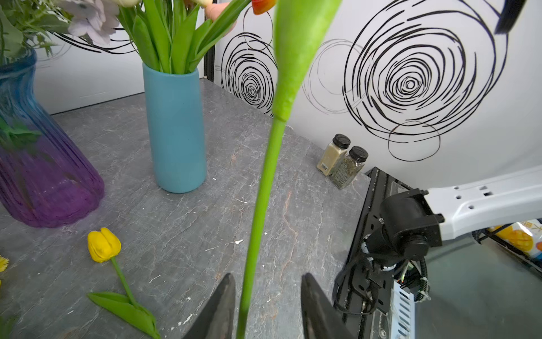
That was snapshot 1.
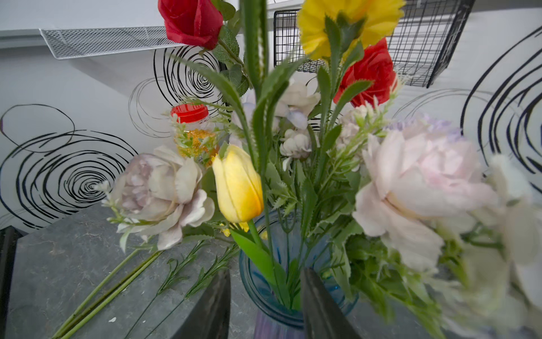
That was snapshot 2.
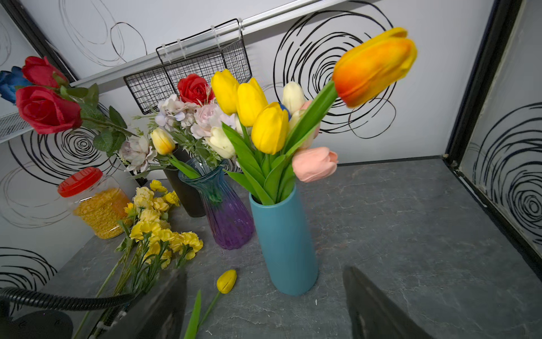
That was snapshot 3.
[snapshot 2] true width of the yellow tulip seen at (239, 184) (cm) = 2.6
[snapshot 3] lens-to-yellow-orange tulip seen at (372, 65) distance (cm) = 10.8
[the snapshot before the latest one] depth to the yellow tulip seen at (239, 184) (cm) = 11.0
